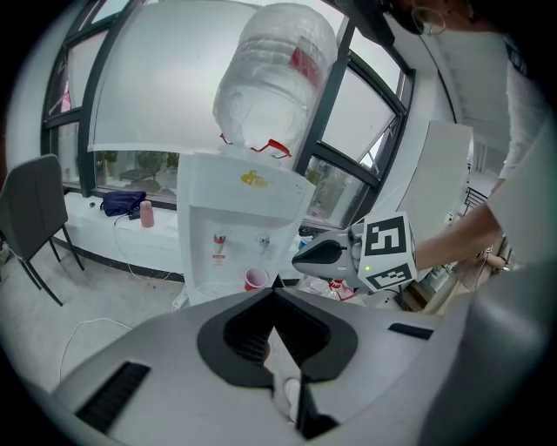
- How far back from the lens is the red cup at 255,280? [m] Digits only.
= 0.402
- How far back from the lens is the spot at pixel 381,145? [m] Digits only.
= 1.056
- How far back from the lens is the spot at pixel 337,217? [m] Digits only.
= 1.395
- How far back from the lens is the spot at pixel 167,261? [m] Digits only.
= 0.644
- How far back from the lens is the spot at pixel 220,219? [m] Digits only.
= 0.301
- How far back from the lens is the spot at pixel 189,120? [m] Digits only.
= 0.587
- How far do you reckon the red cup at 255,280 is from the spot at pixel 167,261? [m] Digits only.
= 0.646
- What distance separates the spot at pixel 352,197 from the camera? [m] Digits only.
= 1.298
